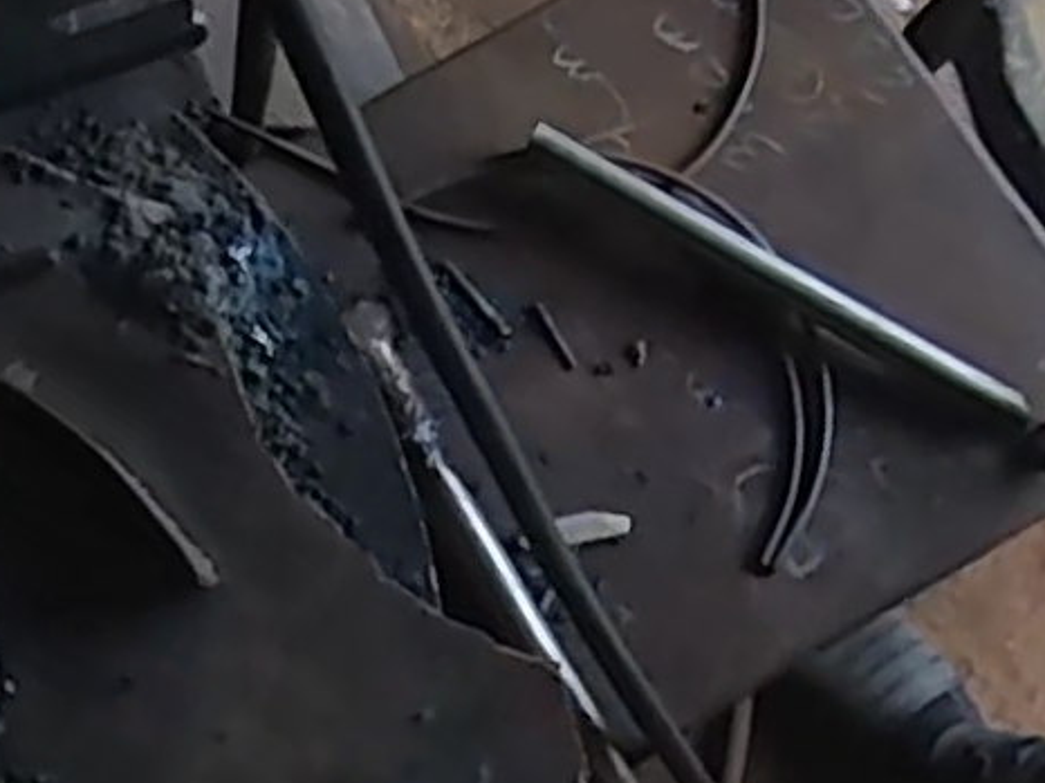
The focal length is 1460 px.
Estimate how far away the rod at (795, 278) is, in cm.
64.6
